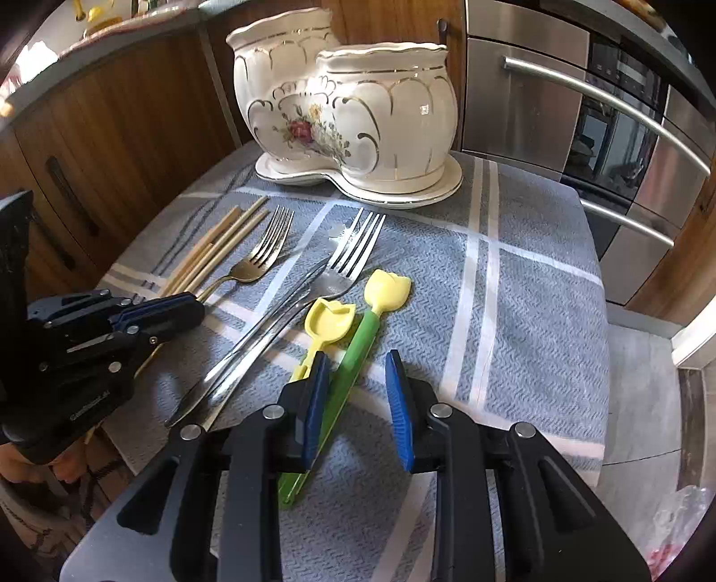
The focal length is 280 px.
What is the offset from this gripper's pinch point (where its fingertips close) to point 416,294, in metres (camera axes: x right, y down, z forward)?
(0.033, -0.036, 0.023)

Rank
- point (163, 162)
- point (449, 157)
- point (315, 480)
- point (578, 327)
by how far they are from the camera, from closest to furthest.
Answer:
point (315, 480) < point (578, 327) < point (449, 157) < point (163, 162)

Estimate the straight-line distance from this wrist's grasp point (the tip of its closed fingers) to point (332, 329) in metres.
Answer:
0.025

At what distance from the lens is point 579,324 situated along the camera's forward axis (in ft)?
0.405

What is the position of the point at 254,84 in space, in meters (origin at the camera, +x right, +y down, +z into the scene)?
(-0.069, -0.143, 0.140)

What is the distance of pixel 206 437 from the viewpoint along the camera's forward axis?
6.3cm

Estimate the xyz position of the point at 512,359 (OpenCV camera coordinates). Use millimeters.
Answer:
(79, 33, 120)

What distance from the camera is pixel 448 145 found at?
0.153 meters

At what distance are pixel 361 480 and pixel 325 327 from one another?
7.8 cm

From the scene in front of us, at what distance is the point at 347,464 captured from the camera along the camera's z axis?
4.06 inches

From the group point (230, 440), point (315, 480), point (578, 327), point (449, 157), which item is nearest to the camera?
point (230, 440)

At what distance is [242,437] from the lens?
6.3 centimetres

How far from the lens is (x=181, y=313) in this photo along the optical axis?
14.0 cm

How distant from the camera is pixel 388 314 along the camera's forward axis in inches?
5.77

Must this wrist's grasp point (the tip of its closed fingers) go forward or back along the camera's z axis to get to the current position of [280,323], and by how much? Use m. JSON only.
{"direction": "forward", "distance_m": 0.021}

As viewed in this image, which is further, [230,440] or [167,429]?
[167,429]

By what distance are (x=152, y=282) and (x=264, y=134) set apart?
5.93 inches

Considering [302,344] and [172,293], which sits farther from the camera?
[172,293]

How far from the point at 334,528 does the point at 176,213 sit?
306 millimetres

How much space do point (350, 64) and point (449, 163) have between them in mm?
110

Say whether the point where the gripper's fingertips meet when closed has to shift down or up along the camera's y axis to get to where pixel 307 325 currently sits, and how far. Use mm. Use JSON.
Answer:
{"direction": "up", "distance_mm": 20}

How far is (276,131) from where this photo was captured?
0.171 metres

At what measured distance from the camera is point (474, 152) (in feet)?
1.338

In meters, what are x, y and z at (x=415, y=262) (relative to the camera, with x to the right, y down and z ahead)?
(0.037, -0.019, 0.166)

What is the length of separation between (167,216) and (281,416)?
27.9 centimetres

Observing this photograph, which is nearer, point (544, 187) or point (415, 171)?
point (415, 171)

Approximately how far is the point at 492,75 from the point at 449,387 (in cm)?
44.2
